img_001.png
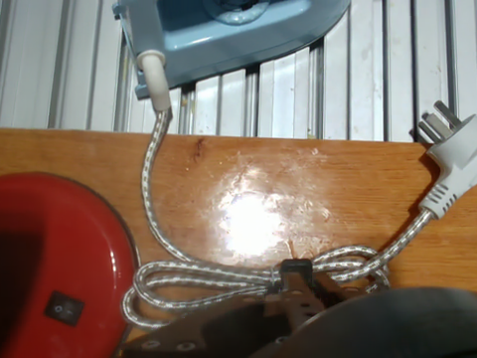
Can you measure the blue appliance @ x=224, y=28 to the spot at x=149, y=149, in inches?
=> 4 in
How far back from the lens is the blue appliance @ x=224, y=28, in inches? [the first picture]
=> 11 in
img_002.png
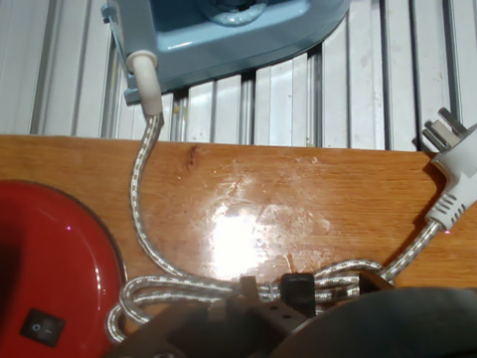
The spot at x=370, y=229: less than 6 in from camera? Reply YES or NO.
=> NO
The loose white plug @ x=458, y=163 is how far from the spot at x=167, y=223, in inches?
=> 7 in
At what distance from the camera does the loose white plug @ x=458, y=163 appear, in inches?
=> 10 in
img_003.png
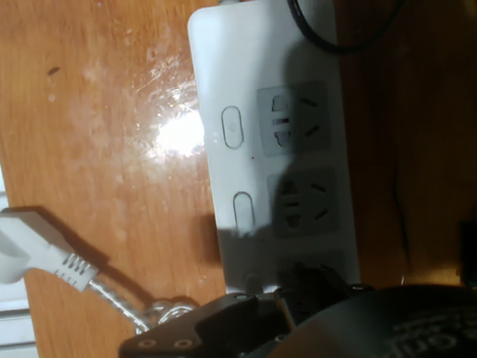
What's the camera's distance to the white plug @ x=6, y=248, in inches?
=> 9 in
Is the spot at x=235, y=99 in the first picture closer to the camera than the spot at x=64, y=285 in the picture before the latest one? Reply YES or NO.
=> NO
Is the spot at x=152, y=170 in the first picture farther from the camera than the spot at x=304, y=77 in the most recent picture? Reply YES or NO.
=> YES
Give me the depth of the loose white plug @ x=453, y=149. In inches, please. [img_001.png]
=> 11 in
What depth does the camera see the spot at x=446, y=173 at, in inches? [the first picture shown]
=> 11 in
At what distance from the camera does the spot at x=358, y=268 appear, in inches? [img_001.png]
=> 11 in
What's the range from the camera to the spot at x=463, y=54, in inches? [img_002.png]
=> 12 in
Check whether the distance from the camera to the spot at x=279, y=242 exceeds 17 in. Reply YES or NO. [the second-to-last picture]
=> NO
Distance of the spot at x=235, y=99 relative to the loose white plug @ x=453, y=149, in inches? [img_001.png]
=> 6 in
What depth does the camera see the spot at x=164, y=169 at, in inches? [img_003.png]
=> 10 in
